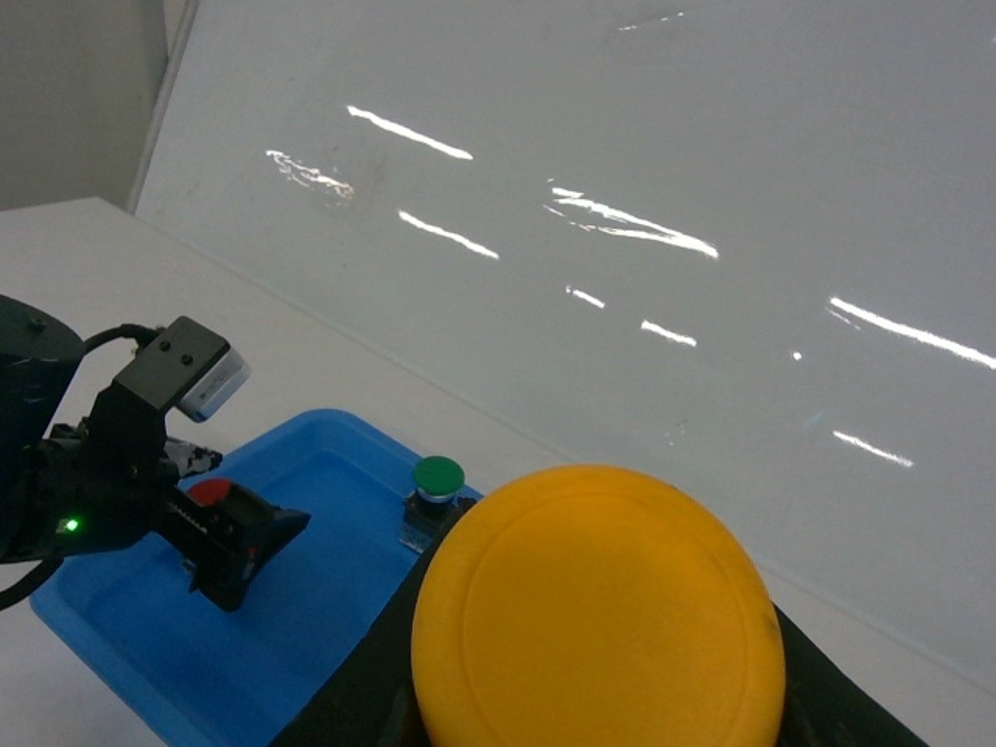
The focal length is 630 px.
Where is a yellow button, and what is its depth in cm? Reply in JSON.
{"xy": [593, 610], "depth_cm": 6.6}
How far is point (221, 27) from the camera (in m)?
0.776
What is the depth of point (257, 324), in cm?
70.0
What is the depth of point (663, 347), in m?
0.592
